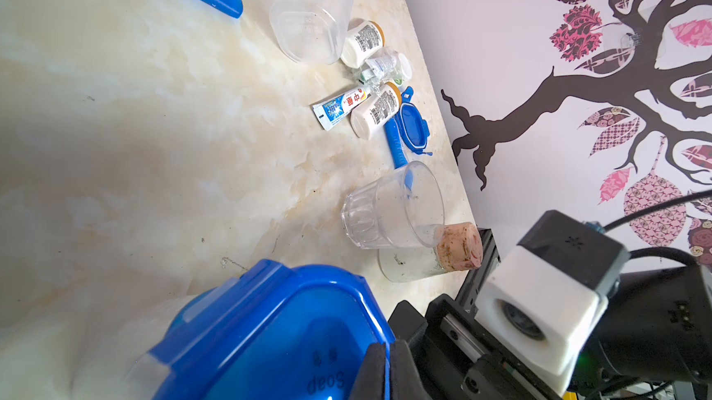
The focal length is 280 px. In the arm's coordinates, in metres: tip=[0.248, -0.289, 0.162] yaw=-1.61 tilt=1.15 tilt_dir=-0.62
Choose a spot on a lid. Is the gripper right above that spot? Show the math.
Lid: at (261, 351)
Where the gripper would land: (204, 343)
Offset right in the image ≈ -0.041 m (as if seen from straight overhead; perspective puts the point's pixel right of the landing spot)
Offset up in the image ≈ 0.003 m
Image right, in the arm's axes = (cos(yaw), sin(yaw)) = (cos(-1.61), sin(-1.61)) = (-0.039, -0.999)
Image up, in the arm's axes = (-sin(yaw), cos(yaw)) = (0.999, -0.039)
Move = offset right × image right + offset up × image up = -0.041 × (-0.039, -0.999) + 0.003 × (0.999, -0.039) = (0.005, 0.041) m
Target = tip + move = (0.248, -0.289) + (0.005, 0.041) = (0.253, -0.248) m
Length of the move = √(0.005² + 0.041²) = 0.041 m
Lined up (within 0.02 m)? 0.041 ≥ 0.02, so no
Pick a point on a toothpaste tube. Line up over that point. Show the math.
Toothpaste tube: at (332, 109)
Where the gripper would land: (204, 343)
Offset right in the image ≈ 0.080 m
Offset up in the image ≈ 0.230 m
Image right, in the arm's axes = (cos(yaw), sin(yaw)) = (cos(-1.61), sin(-1.61)) = (-0.039, -0.999)
Image up, in the arm's axes = (-sin(yaw), cos(yaw)) = (0.999, -0.039)
Move = offset right × image right + offset up × image up = 0.080 × (-0.039, -0.999) + 0.230 × (0.999, -0.039) = (0.227, -0.089) m
Target = tip + move = (0.248, -0.289) + (0.227, -0.089) = (0.475, -0.378) m
Length of the move = √(0.227² + (-0.089)²) = 0.244 m
Lined up already (within 0.02 m)? 0.244 ≥ 0.02, so no
